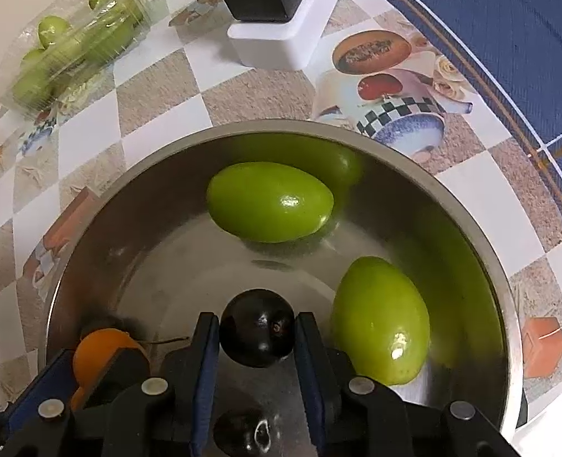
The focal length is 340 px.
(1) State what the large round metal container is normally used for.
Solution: It is normally used for holding, mixing or serving food.
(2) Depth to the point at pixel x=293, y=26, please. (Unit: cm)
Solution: 17.6 cm
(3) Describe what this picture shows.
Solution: A black gripper reaches into a metal bowl holding green, orange and dark rounded items that look like fruit, on a table with a patterned covering.
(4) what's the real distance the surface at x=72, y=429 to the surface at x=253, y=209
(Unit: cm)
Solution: 11.0 cm
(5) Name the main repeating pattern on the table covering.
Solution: Beige and white checks
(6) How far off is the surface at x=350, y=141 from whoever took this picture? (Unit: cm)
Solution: 14.2 cm
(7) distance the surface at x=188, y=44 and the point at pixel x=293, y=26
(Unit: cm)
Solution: 10.4 cm
